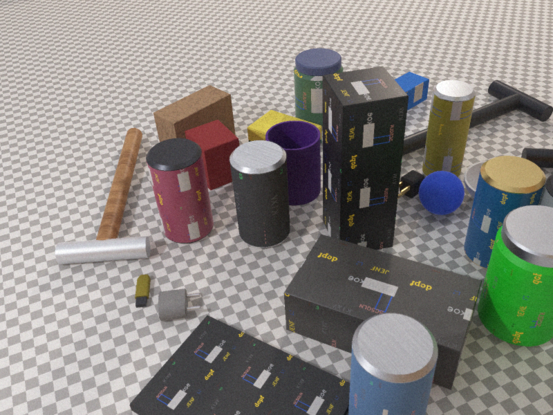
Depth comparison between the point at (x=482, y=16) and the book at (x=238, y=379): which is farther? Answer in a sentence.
The farther one is the point at (x=482, y=16).
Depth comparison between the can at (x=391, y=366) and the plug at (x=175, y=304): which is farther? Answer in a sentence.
The farther one is the plug.
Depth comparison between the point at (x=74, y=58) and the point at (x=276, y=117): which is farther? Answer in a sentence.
The farther one is the point at (x=74, y=58).
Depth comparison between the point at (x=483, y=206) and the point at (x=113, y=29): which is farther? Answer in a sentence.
The farther one is the point at (x=113, y=29).
